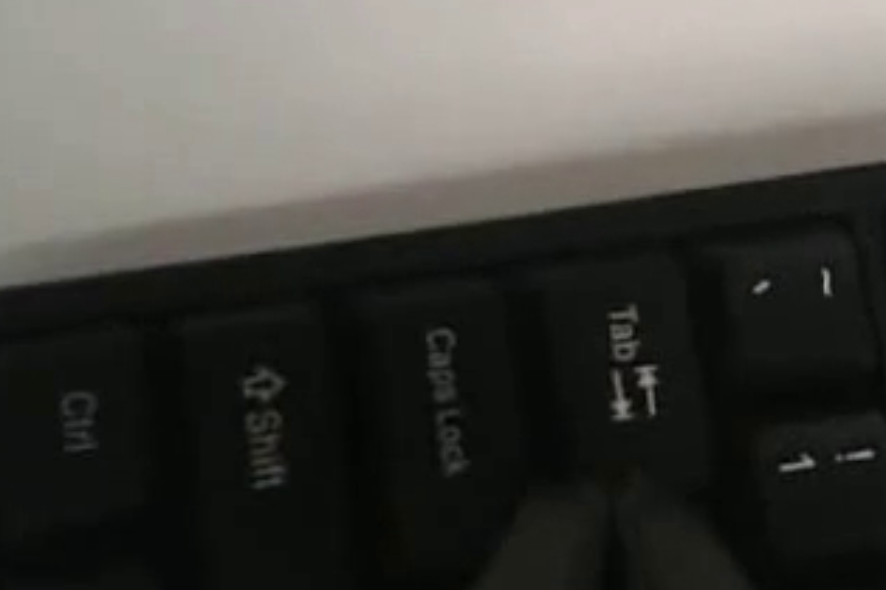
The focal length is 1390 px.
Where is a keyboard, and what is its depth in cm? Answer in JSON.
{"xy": [179, 506], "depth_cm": 14.2}
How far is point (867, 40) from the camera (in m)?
0.173
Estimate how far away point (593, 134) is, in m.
0.169
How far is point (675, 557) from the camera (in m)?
0.099
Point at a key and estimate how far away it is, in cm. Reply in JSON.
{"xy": [66, 396], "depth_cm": 14.4}
